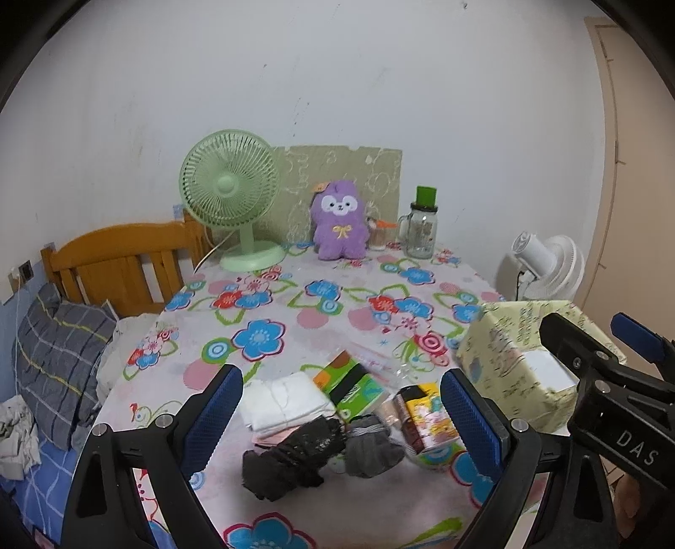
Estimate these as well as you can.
**Question:** Depth reading at the purple plush toy @ (341, 235)? Roughly is fine.
**Answer:** Roughly 611 millimetres.

**Question:** How far is the white floor fan @ (554, 264) from where the picture was taken? Roughly is fine.
**Answer:** I'd estimate 636 millimetres.

**Question:** 230 millimetres wide hole, the purple plush toy @ (341, 235) pass or not
**Answer:** Yes.

